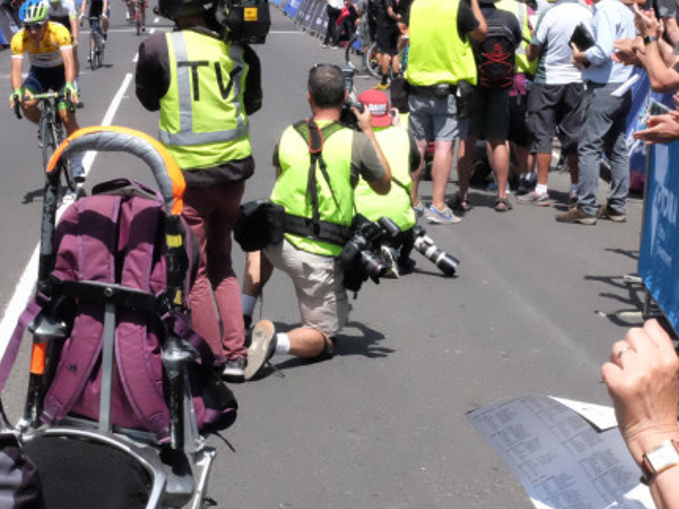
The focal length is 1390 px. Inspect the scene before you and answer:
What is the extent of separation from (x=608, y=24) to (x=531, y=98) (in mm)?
985

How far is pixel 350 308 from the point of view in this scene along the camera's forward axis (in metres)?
7.86

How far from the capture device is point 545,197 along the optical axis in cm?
1277

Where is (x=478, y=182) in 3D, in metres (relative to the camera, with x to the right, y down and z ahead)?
(1.33, -0.70, 13.65)

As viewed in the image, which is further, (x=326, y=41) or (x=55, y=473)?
(x=326, y=41)

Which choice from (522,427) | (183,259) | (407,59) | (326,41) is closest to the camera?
(522,427)

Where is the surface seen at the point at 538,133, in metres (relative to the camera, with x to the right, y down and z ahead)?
(1.75, -1.07, 12.54)

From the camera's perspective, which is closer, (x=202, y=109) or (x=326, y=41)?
(x=202, y=109)

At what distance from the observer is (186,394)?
3.73 meters

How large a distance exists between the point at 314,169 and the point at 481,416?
534 centimetres

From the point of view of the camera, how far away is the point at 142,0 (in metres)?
38.4

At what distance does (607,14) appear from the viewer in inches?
463

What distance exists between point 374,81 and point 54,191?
2018 centimetres

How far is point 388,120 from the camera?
8194mm

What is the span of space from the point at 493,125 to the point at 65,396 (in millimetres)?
8605

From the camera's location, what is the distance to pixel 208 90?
7054 millimetres

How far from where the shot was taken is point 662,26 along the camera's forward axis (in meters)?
12.6

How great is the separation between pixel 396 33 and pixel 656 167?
38.0ft

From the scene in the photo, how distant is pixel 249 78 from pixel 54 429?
4.25 metres

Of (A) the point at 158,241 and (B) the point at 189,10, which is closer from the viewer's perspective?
(A) the point at 158,241

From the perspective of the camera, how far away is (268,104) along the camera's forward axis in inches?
806

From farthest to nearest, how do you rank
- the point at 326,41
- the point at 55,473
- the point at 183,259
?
the point at 326,41
the point at 183,259
the point at 55,473

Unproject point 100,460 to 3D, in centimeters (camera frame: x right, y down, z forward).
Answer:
(-56, 48, 321)
